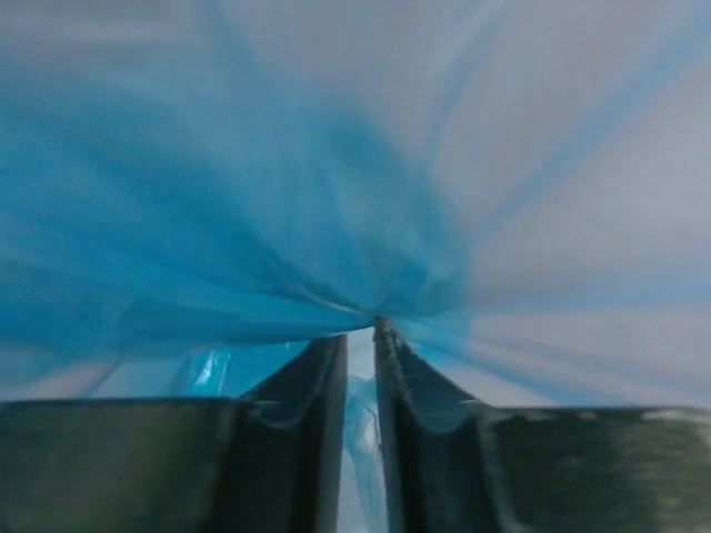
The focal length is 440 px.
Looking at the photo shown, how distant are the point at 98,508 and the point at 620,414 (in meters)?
0.038

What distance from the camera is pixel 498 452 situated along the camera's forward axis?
0.102 feet

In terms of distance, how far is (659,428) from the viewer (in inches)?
1.27

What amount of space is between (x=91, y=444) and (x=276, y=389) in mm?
54

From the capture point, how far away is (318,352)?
0.107 m

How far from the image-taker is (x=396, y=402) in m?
0.081

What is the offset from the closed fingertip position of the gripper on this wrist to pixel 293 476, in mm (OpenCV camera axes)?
(-7, 7, -96)

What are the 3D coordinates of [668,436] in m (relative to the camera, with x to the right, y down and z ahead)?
(0.022, 0.012, 0.032)

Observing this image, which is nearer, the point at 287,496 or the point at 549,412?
the point at 549,412

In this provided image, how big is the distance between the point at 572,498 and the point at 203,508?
0.025 meters

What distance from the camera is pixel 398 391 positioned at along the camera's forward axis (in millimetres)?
85

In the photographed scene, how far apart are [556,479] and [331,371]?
0.070 metres

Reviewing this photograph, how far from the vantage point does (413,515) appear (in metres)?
0.063

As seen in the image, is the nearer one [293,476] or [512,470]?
[512,470]

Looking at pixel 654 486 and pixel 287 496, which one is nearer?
pixel 654 486

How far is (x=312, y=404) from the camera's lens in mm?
76

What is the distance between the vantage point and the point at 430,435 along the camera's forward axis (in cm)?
4.1

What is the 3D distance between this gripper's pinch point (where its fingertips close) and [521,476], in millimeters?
120

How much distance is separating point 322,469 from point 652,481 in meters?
0.051

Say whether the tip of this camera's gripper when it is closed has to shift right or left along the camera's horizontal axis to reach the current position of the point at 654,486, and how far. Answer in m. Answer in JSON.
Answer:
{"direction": "right", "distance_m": 0.021}

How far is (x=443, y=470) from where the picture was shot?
0.148ft

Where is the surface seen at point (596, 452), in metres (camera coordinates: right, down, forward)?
(0.017, 0.013, 0.031)

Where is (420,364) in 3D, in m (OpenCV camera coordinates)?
(0.013, 0.021, 0.100)

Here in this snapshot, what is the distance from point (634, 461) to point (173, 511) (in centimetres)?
3.2
